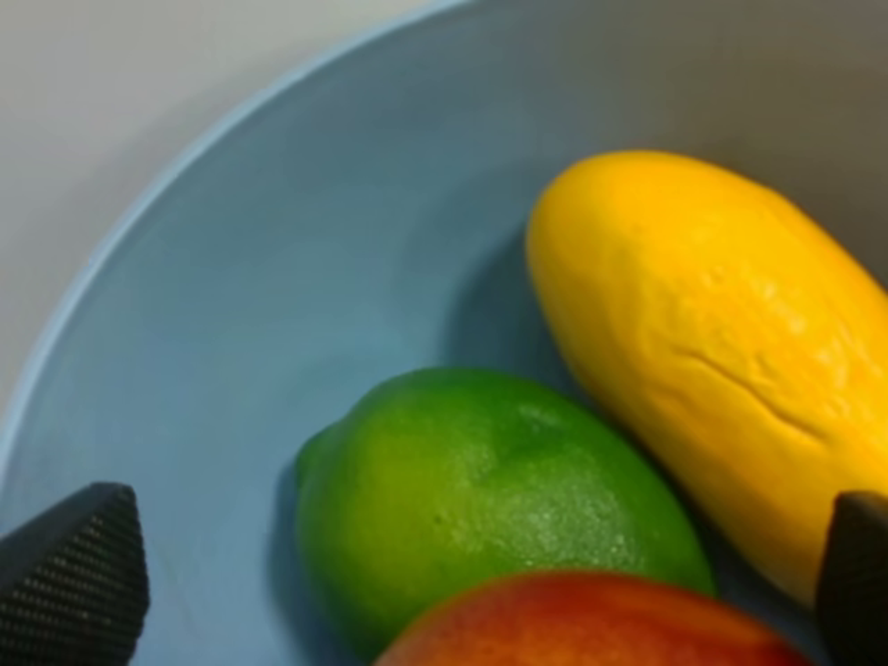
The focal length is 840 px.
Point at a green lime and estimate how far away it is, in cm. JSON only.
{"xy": [487, 484], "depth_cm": 15.0}
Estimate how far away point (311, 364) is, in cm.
19.0
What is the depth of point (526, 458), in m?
0.153
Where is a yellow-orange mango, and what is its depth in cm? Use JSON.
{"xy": [706, 347], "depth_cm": 15.4}
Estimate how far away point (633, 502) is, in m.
0.153
